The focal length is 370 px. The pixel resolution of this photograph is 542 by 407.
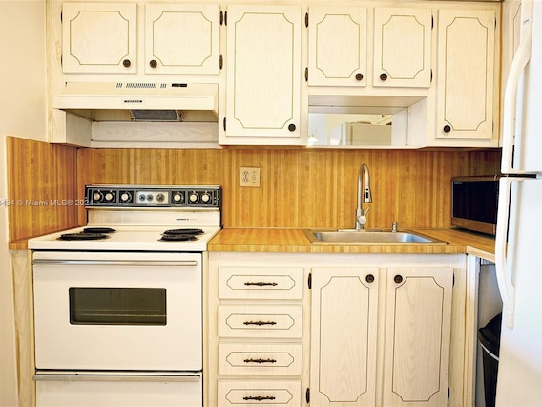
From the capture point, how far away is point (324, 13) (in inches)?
72.5

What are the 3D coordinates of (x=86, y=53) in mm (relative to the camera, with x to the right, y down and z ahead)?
(-906, -738, 1855)

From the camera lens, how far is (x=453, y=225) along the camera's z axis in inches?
86.1

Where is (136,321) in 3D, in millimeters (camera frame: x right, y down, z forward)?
(-581, 511, 1637)

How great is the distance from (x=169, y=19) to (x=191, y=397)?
1.77 m

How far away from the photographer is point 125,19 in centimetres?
184

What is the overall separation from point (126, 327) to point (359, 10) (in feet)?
6.01

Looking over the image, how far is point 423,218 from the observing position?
7.30ft

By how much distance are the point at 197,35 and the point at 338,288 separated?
1.38 meters

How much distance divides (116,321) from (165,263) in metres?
0.34

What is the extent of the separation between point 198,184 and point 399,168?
1192 millimetres

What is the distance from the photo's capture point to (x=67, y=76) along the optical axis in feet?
6.14

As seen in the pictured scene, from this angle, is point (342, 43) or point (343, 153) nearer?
point (342, 43)

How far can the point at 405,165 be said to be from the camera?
221 cm

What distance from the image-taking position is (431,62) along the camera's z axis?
6.07 feet

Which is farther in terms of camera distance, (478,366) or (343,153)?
(343,153)

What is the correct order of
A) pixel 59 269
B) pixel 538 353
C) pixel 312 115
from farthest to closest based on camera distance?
pixel 312 115
pixel 59 269
pixel 538 353

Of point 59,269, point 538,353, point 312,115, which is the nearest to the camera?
point 538,353

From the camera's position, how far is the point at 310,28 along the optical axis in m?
1.84

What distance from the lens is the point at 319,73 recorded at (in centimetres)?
185

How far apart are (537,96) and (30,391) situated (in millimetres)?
2197

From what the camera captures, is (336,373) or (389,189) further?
(389,189)

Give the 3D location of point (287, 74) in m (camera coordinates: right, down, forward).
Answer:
(0.08, -0.64, 1.85)
